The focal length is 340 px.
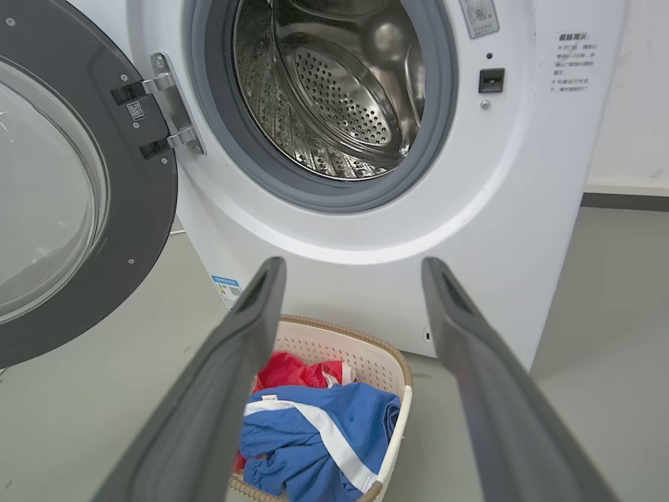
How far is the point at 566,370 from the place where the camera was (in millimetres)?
570

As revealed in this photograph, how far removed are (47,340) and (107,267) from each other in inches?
4.91

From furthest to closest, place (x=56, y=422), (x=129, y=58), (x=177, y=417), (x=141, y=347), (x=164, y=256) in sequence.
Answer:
(x=164, y=256), (x=141, y=347), (x=56, y=422), (x=129, y=58), (x=177, y=417)

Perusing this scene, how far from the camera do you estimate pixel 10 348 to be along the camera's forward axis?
440 millimetres

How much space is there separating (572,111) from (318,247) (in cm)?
37.1

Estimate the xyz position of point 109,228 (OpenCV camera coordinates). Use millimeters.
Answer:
(-297, -30, 461)

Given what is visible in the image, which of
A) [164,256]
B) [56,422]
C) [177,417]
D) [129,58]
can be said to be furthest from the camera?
[164,256]

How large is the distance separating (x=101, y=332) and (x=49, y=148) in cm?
62.8

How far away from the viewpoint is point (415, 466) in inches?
19.86

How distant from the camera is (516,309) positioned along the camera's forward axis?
1.515 feet

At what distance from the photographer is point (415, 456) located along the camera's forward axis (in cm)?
51.5

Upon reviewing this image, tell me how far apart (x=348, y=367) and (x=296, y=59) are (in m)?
0.657

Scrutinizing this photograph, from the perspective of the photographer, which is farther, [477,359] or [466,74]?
[466,74]

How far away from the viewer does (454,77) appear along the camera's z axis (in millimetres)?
335

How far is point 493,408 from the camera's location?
0.067 metres

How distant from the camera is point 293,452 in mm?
458

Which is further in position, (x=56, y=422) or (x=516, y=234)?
(x=56, y=422)

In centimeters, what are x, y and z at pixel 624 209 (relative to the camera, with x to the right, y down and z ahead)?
(76.6, -11.0, 86.3)

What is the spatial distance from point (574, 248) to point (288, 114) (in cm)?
74.2

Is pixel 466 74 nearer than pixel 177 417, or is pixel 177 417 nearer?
pixel 177 417

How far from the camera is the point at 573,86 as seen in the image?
281 mm

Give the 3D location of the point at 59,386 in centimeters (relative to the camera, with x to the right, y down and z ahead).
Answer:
(-59.9, 29.6, 75.4)

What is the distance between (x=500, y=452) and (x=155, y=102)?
52.9cm
